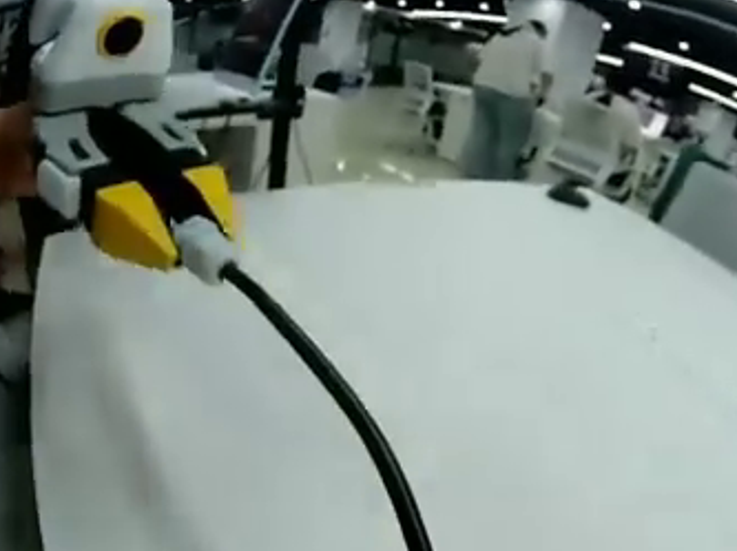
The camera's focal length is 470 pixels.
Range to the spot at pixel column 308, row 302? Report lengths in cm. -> 42.9
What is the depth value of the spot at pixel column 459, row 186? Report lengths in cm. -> 88.1
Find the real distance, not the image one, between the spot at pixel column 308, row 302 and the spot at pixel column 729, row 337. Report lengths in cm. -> 55.9
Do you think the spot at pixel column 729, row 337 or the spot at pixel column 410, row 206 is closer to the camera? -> spot at pixel column 729, row 337
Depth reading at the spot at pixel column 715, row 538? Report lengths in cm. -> 22.0
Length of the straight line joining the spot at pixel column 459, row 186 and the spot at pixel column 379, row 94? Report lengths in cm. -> 511.1
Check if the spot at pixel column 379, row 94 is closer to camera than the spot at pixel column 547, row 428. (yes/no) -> No.
